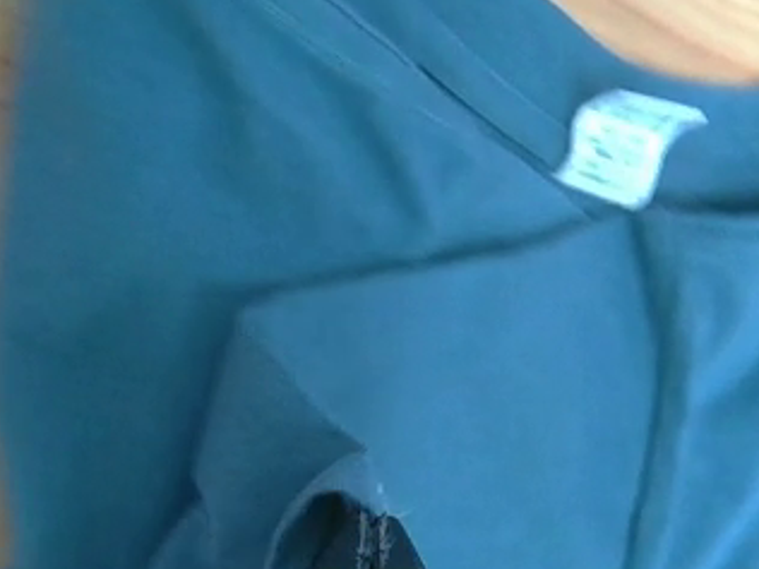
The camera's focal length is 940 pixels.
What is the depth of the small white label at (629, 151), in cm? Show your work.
Real size ≈ 2.6 cm
Edges: (612, 203), (648, 96)
Apparent size = √((648 - 612)² + (203 - 96)²) = 113 px
Depth = focal length · real size / apparent size = 940 · 2.6 / 113 = 21.6 cm
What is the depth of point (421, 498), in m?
0.208
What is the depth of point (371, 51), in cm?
16.8
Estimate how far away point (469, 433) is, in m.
0.211
